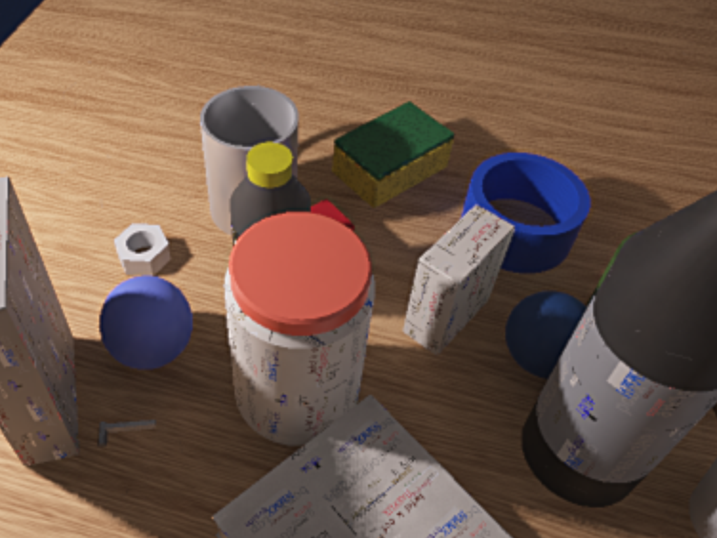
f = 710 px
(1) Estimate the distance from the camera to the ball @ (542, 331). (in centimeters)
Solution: 50.1 centimetres
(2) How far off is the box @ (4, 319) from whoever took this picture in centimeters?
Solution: 34.3 centimetres
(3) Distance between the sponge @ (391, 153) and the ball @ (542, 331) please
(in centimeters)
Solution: 20.8 centimetres
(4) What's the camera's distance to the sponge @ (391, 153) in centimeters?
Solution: 62.2 centimetres
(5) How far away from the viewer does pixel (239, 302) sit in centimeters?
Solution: 39.0 centimetres
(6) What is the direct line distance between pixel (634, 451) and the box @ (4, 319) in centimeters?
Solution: 34.5 centimetres
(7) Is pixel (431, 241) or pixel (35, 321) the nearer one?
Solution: pixel (35, 321)
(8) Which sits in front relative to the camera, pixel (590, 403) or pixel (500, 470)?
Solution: pixel (590, 403)
